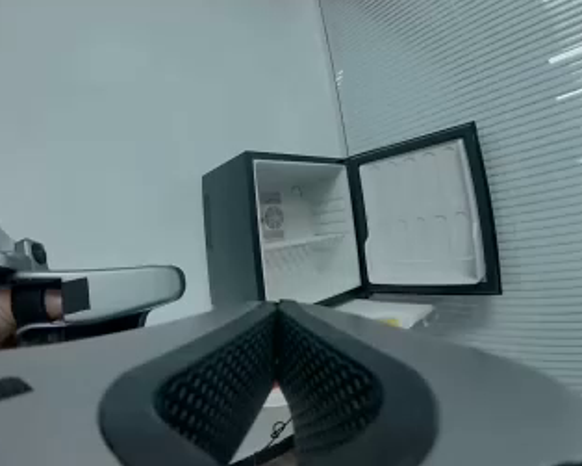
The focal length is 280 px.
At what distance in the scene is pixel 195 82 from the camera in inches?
38.59

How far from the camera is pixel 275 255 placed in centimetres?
101.8

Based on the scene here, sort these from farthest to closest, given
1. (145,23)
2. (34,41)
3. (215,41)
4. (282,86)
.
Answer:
(282,86)
(215,41)
(145,23)
(34,41)

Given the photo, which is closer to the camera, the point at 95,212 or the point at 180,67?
the point at 95,212

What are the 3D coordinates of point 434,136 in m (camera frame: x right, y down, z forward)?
(0.415, -0.260, 0.718)

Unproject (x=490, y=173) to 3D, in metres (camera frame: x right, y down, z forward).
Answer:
(0.564, -0.142, 0.688)

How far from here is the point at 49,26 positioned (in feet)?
2.085

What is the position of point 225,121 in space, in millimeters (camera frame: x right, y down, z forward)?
(-271, -446, 1056)

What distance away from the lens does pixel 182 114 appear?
0.954 meters

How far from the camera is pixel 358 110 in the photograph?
0.997 metres

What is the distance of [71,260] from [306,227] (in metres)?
0.822

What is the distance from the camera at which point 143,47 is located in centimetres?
85.2

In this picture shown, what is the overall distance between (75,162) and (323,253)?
36.43 inches

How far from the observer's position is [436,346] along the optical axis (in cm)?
7.8

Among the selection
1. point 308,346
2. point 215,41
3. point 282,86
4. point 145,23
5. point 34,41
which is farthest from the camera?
point 282,86

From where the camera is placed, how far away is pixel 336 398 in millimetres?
81

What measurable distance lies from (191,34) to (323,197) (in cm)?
90.2

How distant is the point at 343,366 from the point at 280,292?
3.133 ft

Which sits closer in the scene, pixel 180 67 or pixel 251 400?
pixel 251 400

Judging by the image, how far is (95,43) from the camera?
2.444 feet

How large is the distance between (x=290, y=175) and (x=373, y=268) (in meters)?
0.406

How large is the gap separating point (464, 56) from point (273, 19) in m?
1.052

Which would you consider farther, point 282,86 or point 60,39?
point 282,86
